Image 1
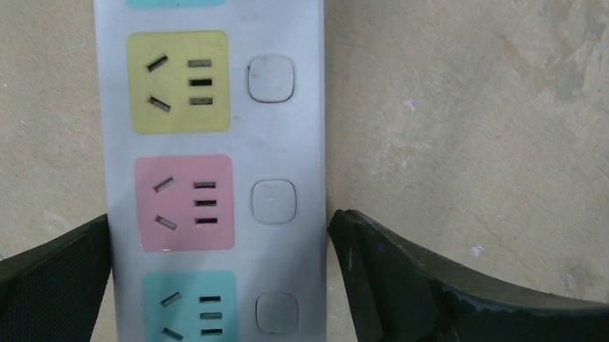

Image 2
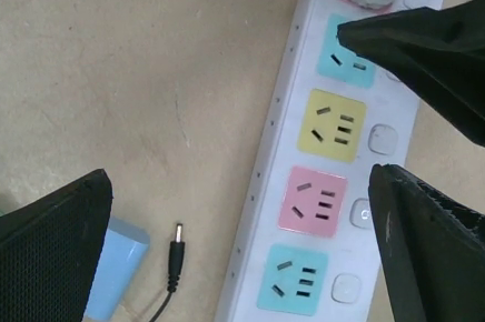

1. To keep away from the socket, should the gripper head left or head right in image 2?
left
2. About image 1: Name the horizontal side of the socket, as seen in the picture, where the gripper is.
right
